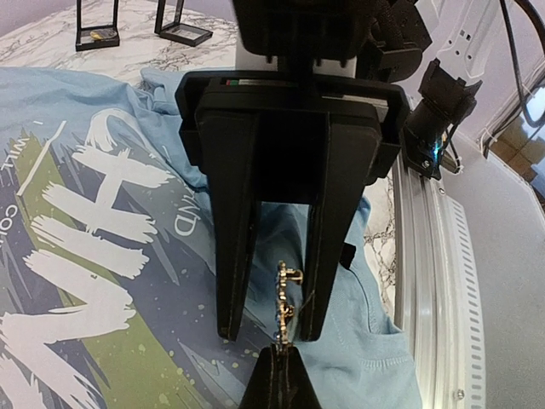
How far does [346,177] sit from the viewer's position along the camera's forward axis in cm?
9.7

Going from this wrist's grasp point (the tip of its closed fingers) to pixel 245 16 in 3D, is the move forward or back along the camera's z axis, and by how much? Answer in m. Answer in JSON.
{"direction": "back", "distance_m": 0.028}

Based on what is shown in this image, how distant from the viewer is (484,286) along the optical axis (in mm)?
287

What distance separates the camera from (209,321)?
16.6cm

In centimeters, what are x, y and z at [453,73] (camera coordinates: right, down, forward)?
(24.3, -18.8, 31.6)

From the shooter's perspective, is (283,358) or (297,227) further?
(297,227)

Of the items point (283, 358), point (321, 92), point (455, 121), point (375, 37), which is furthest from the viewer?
point (455, 121)

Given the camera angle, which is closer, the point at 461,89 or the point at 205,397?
the point at 205,397

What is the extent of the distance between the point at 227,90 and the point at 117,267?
5.36 inches

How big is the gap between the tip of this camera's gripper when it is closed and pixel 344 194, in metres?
0.06

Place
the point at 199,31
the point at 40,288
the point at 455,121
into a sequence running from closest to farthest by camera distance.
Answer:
the point at 40,288 < the point at 455,121 < the point at 199,31

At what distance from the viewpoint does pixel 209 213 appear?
0.21 meters

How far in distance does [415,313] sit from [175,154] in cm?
25.8

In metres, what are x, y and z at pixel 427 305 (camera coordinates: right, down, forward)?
(0.144, 0.092, 0.242)

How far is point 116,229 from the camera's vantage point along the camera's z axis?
0.18 m

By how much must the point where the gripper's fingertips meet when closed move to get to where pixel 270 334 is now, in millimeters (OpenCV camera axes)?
(-6, 26, 79)

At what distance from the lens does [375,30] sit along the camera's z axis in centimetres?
16.4

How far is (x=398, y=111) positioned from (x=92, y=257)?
20.2cm

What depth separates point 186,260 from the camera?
187mm

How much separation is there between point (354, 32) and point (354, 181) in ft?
0.16

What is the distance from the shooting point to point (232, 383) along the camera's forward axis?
0.491 ft

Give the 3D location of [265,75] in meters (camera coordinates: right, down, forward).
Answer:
(-0.005, -0.059, 0.117)

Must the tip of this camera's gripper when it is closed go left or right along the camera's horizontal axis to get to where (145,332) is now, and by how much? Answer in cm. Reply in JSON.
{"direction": "left", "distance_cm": 8.2}

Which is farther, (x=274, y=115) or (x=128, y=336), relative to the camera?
(x=128, y=336)

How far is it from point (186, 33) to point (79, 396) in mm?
503

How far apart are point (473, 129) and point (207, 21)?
26.04 inches

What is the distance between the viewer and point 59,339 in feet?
0.42
